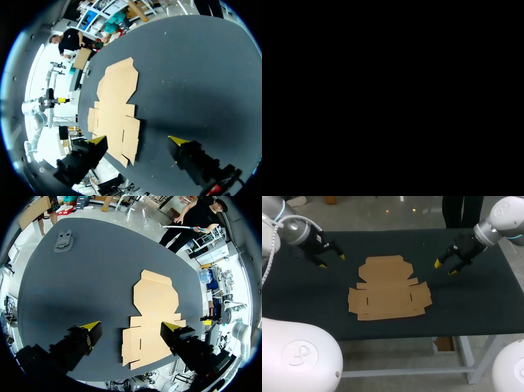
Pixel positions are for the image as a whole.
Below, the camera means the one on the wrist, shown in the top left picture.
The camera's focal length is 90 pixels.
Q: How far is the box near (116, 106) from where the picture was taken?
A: approx. 30.9 centimetres
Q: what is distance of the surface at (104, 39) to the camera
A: approx. 212.1 centimetres
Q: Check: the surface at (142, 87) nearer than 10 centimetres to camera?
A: no
